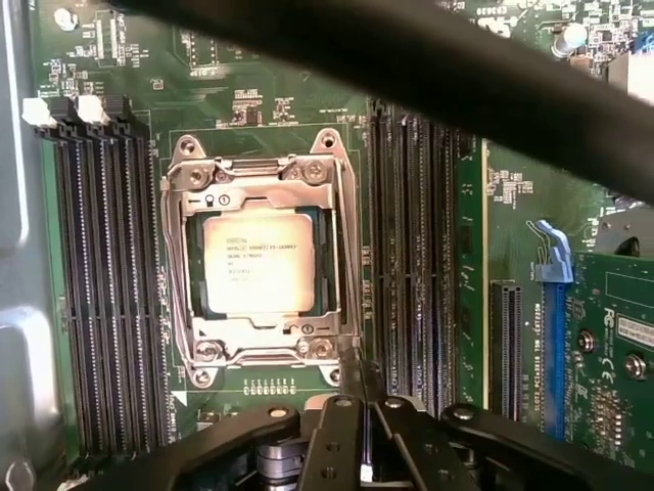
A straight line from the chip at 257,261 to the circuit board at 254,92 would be 66 mm long.
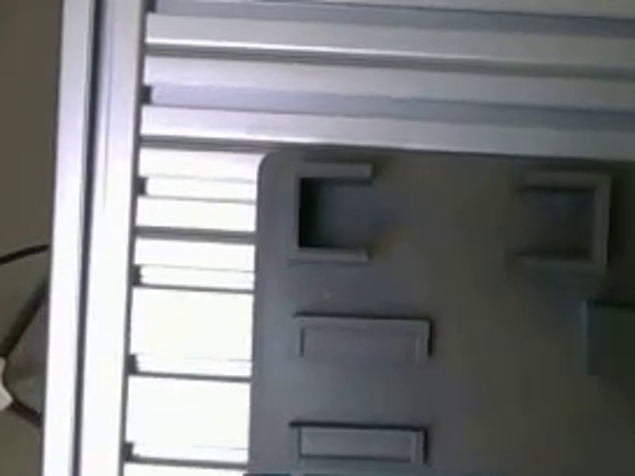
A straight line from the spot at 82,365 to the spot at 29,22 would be 953 mm long.
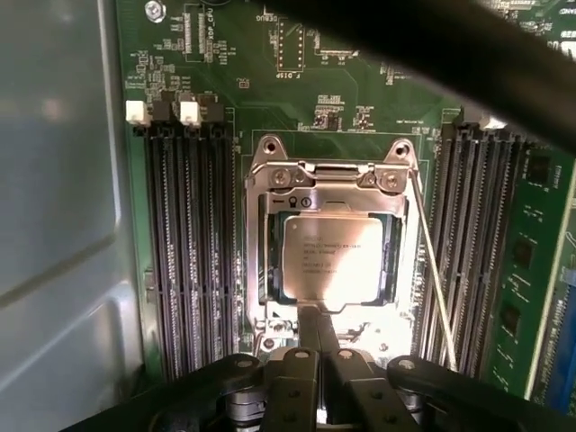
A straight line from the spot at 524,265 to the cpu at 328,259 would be 78 mm long.
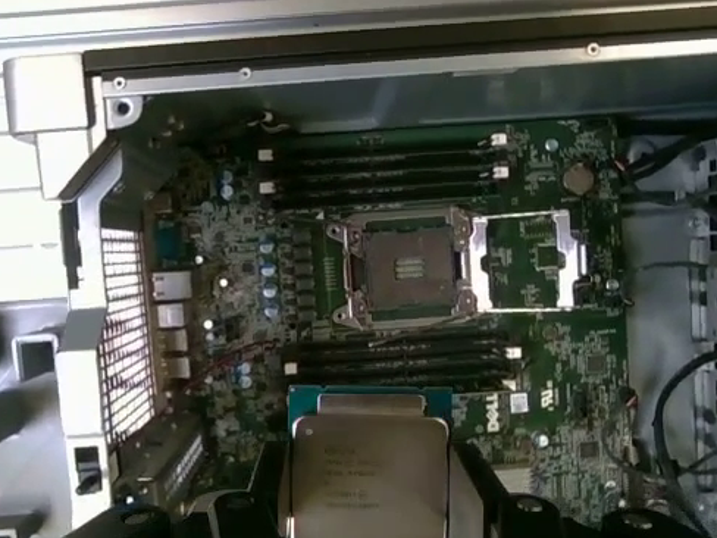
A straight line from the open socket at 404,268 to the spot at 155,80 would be 204 mm long.
